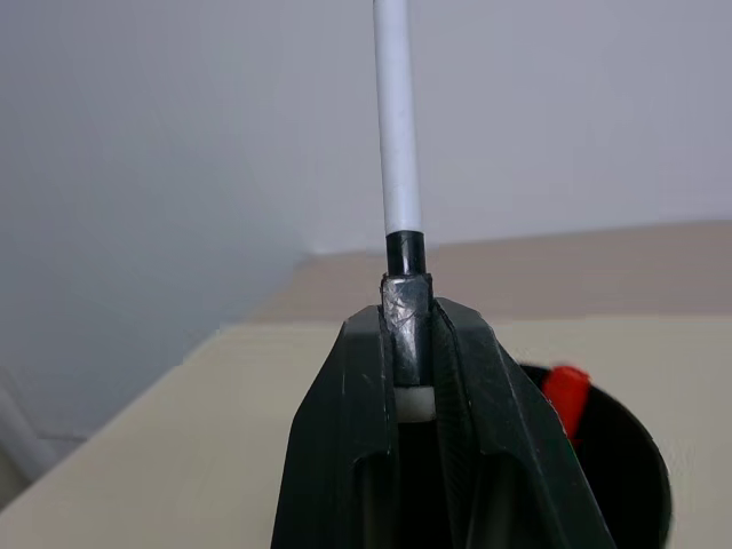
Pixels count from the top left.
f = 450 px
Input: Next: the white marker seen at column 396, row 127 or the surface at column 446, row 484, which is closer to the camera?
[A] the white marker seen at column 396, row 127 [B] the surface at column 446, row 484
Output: B
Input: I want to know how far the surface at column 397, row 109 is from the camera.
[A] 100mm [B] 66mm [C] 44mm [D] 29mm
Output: A
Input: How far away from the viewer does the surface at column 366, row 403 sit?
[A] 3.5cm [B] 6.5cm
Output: B
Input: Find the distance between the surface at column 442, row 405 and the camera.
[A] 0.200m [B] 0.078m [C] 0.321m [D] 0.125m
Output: B
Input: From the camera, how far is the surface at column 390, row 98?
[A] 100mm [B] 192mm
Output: A
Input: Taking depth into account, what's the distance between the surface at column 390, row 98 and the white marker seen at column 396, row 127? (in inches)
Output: 0.3in.
